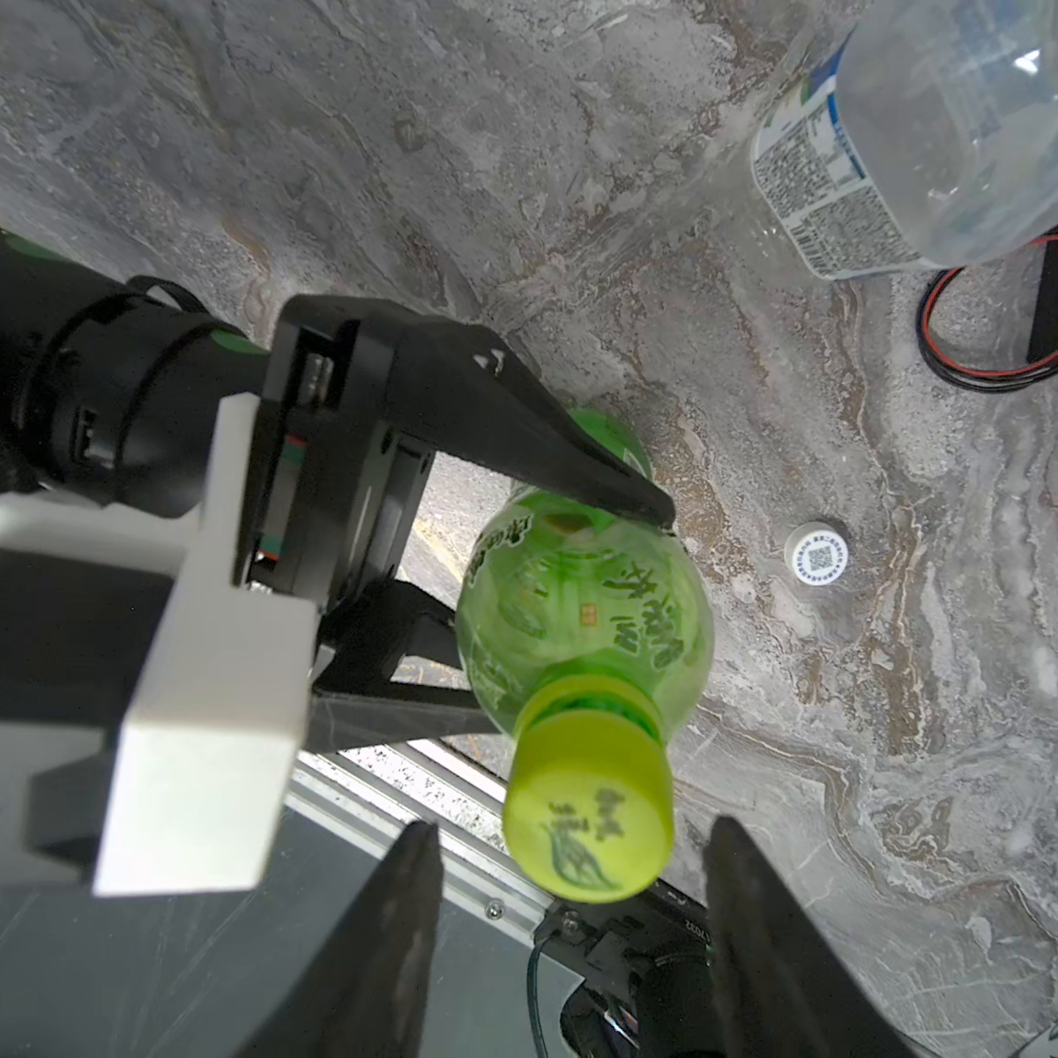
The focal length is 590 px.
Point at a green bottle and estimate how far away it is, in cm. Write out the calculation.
Pixel: (581, 611)
Edge pixels: (532, 879), (609, 514)
Size in pixels = sqrt((609 - 532)**2 + (879 - 514)**2) = 373 px
Physical size ~ 7.5 cm
Distance = focal length * physical size / size in pixels = 590 * 7.5 / 373 = 11.9 cm
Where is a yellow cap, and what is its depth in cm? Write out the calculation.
Pixel: (587, 809)
Edge pixels: (504, 805), (671, 805)
Size in pixels = 671 - 504 = 167 px
Physical size ~ 2.7 cm
Distance = focal length * physical size / size in pixels = 590 * 2.7 / 167 = 9.5 cm
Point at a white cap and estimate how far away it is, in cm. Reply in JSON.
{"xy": [816, 553], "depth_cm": 31.2}
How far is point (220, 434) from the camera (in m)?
0.12
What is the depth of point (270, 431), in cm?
13.7
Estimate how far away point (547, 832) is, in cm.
9.8
